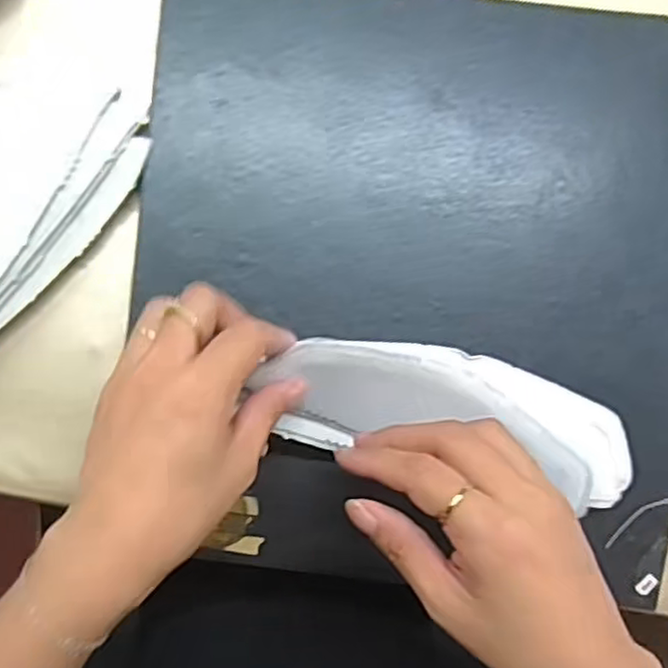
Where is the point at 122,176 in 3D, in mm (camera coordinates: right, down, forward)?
(-116, -81, 374)

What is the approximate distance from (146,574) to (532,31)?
33.8 centimetres

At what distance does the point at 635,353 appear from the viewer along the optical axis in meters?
0.40

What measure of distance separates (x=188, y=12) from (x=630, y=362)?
0.29m

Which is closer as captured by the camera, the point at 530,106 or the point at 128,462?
the point at 128,462

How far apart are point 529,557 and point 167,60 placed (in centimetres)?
30.2

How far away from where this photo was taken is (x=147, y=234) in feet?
1.22

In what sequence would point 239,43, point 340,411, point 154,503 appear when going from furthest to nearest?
point 239,43 → point 340,411 → point 154,503

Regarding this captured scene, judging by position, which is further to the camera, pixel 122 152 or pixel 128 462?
pixel 122 152

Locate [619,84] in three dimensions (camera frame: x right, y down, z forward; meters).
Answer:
(0.138, -0.119, 0.415)

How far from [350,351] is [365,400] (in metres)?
0.03

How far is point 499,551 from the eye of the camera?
0.862 ft

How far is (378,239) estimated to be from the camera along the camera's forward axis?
0.38 m

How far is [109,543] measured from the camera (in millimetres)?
246

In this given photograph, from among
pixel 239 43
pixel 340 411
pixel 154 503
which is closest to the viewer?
pixel 154 503

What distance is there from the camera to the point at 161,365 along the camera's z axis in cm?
26.4

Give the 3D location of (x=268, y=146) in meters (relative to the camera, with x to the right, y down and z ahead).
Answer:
(-0.038, -0.092, 0.378)

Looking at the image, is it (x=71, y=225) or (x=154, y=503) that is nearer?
(x=154, y=503)

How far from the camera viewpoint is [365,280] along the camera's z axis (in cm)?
37.9

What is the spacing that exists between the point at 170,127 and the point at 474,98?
6.17 inches

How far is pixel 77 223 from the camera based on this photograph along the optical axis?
0.37 metres

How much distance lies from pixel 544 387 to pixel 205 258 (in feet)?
0.62

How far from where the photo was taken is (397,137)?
1.284ft
